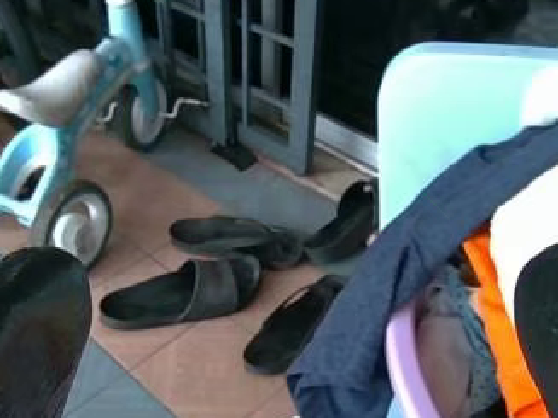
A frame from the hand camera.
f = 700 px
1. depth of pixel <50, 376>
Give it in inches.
3.3 inches.
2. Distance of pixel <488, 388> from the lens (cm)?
Maybe 31.4 centimetres.
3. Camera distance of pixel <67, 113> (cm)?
It's 118.3 centimetres away.
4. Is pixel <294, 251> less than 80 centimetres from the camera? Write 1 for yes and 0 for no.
0
